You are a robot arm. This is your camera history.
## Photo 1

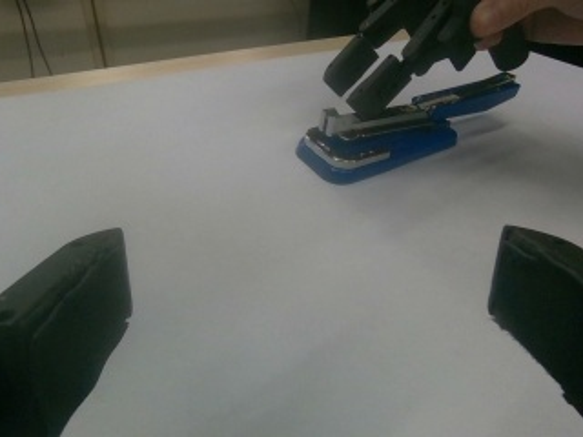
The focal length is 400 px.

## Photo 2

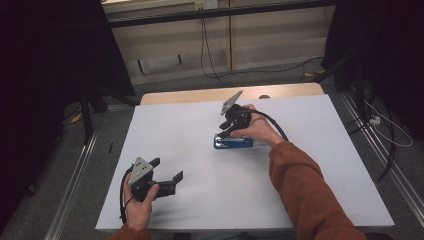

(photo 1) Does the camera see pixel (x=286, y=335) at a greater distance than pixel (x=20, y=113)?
No
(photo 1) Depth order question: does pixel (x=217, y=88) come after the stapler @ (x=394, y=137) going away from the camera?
Yes
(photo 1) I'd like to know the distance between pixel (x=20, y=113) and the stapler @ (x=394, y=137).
Approximately 12 inches
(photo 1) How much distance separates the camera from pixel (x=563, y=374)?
Approximately 3 inches
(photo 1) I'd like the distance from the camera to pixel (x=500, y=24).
Approximately 10 inches
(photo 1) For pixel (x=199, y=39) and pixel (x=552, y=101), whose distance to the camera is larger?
Pixel (x=199, y=39)
